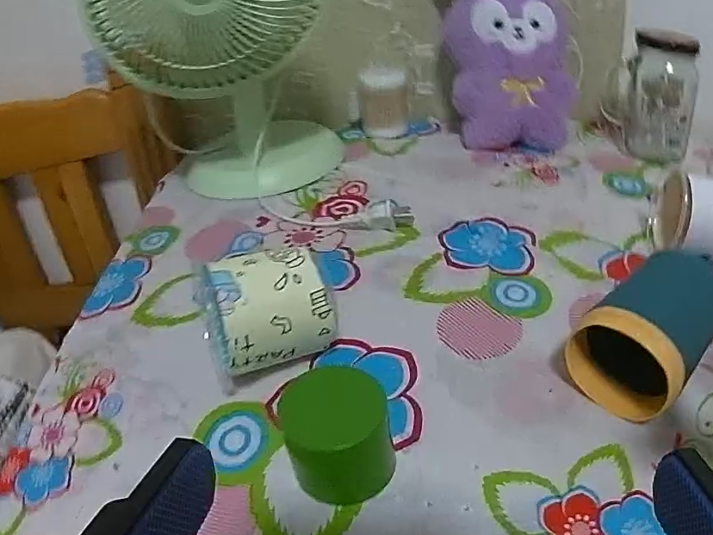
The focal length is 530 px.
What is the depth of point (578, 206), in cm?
46.0
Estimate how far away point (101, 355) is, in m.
0.313
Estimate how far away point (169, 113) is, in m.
0.551
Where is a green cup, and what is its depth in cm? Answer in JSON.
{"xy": [336, 445], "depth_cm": 21.1}
